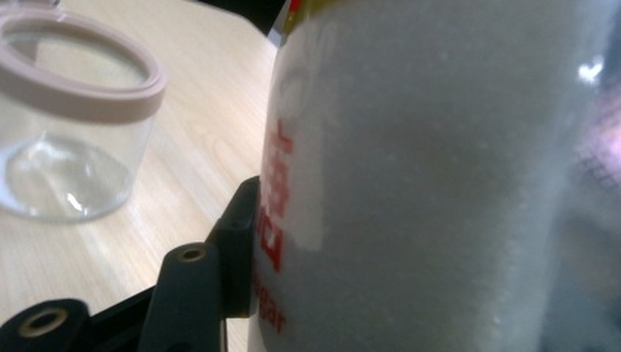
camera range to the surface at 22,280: 155 millimetres
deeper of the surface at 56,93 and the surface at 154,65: the surface at 154,65
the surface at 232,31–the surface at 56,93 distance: 463 millimetres
